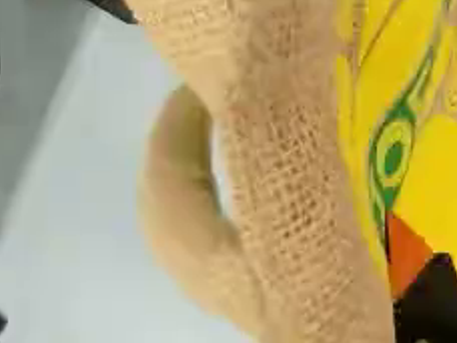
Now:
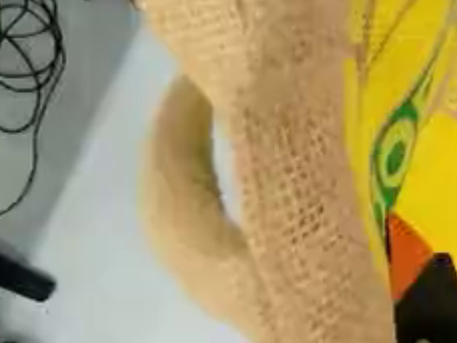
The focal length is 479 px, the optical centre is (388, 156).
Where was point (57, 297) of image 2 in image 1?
[7, 336]
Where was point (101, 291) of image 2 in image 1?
[57, 328]
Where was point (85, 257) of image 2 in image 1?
[37, 291]
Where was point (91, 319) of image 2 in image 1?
out of view
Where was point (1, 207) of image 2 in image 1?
out of view
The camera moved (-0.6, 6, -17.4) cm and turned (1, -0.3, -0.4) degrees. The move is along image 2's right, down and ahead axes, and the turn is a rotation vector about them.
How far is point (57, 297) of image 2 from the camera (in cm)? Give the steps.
In image 1: (7, 336)
Lens distortion: too large to triangulate
Depth by eye ≈ 136.9 cm
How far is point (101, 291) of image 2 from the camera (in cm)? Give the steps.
In image 1: (57, 328)
Lens distortion: small
Without the rotation = (57, 328) rotated by (-1, 0.3, 0.4) degrees = (57, 335)
Parallax in x = 57 - 101 = -44 px
Pixels from centre = 57 - 388 = -331 px
Depth = (focal length * move right - pixels from centre * move ahead) / parallax = (479 * (-0.6) - (-331) * (-17.4)) / (-44) = (-287.4 - 5759.4) / (-44) = -6046.8 / (-44) = 137.4 cm
